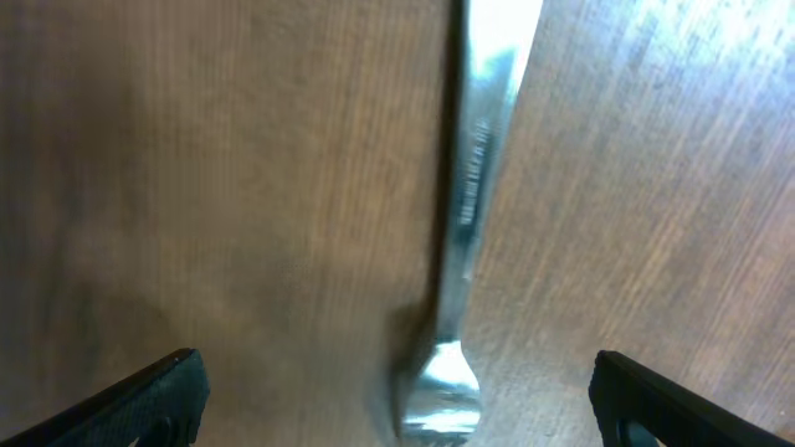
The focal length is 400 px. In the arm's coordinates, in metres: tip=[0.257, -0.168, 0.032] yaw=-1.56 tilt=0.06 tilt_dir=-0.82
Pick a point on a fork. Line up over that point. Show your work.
Fork: pixel (470, 186)
Where the gripper would land: (388, 278)
Offset right in the picture ≈ 0.024 m
Offset up in the picture ≈ 0.033 m
Picture right, in the arm's axes = (cos(yaw), sin(yaw)) = (cos(-1.56), sin(-1.56)) = (0.011, -1.000)
Picture up, in the arm's axes = (-sin(yaw), cos(yaw)) = (1.000, 0.011)
Move = offset right × picture right + offset up × picture up = 0.024 × (0.011, -1.000) + 0.033 × (1.000, 0.011) = (0.033, -0.024) m
Target = tip + move = (0.257, -0.168) + (0.033, -0.024) = (0.290, -0.192) m
Distance to move = √(0.033² + (-0.024)²) = 0.041 m
Lined up before the move (within 0.02 m)? 0.041 ≥ 0.02, so no
